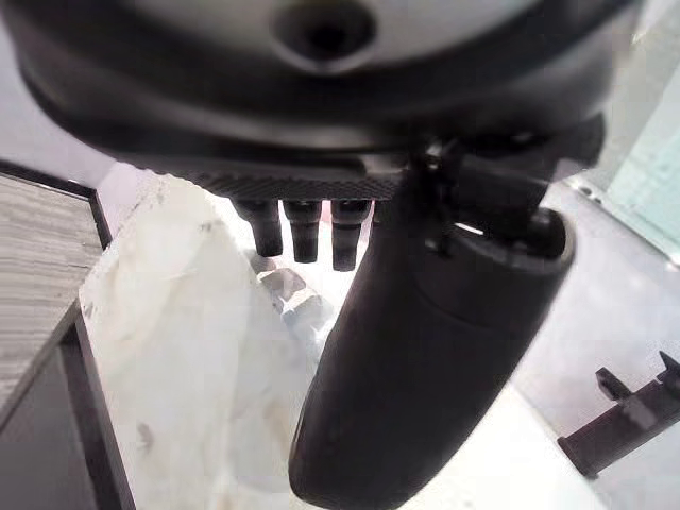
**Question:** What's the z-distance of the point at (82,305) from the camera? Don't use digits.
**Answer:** Twenty-five centimetres.

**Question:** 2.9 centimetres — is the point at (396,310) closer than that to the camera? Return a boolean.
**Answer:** False

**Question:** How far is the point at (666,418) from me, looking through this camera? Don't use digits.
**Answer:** Thirty-eight centimetres.

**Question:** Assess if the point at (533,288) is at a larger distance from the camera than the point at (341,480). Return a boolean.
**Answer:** False

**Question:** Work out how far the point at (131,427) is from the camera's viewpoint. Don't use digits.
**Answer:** Twenty centimetres.

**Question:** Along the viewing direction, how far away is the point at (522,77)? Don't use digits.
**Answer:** Five centimetres.

